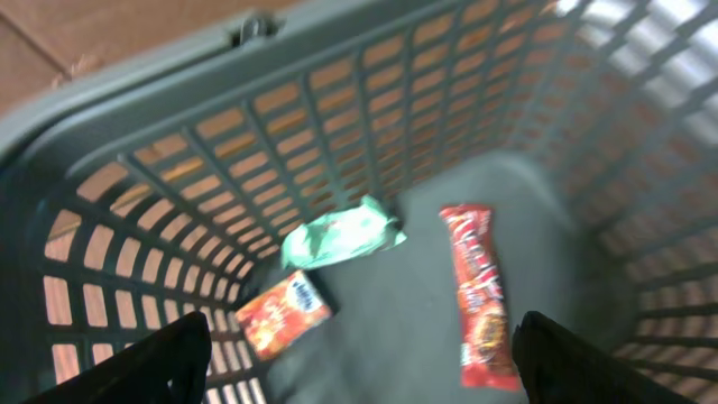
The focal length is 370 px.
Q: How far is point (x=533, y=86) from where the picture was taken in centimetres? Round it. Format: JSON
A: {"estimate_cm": 33}
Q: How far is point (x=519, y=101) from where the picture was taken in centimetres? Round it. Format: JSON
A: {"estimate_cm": 35}
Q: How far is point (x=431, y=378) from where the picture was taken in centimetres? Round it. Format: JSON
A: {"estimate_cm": 33}
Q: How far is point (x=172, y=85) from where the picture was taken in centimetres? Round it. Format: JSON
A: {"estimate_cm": 18}
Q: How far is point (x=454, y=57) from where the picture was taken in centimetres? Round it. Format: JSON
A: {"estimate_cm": 26}
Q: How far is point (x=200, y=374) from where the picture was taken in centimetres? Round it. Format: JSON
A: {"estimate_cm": 9}
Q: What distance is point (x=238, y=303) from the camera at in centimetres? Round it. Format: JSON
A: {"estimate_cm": 36}
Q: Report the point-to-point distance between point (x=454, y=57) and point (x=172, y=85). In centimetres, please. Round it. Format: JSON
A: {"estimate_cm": 19}
